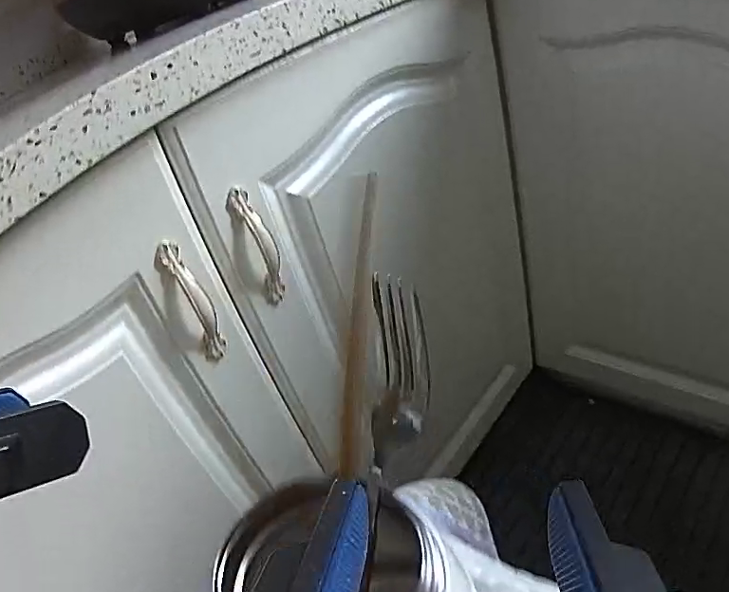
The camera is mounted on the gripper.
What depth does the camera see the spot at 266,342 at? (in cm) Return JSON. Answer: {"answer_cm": 50.5}
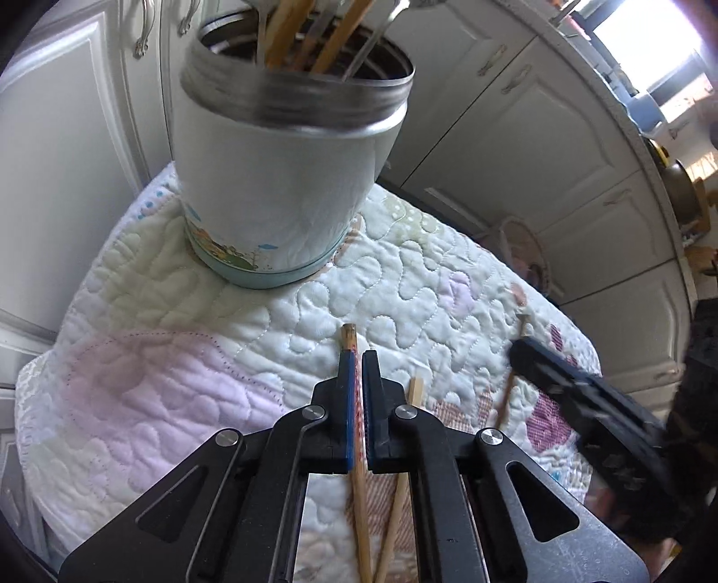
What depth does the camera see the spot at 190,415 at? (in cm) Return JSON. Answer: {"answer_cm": 11.9}
